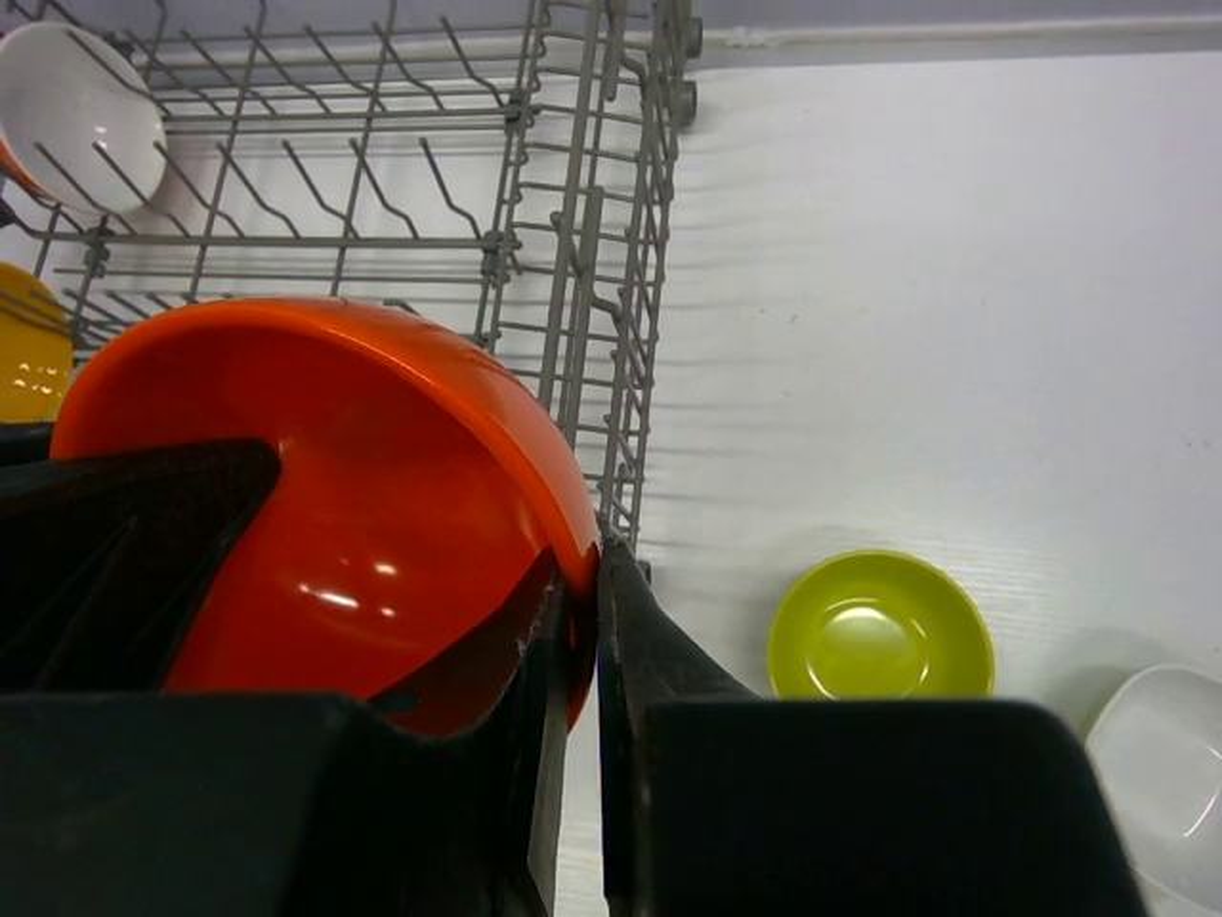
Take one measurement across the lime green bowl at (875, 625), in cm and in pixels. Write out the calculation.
True size ≈ 10.7 cm
Edge pixels: (773, 626), (981, 622)
Size in pixels = √((981 − 773)² + (626 − 622)²) = 208 px
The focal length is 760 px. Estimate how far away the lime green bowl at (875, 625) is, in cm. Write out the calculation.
Depth = focal length × true size / size in pixels = 760 × 10.7 / 208 = 39.1 cm
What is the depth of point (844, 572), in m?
0.413
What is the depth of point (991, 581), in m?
0.432
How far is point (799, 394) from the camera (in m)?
0.475
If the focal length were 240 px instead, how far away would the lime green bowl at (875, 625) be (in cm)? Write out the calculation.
Depth = focal length × true size / size in pixels = 240 × 10.7 / 208 = 12.3 cm
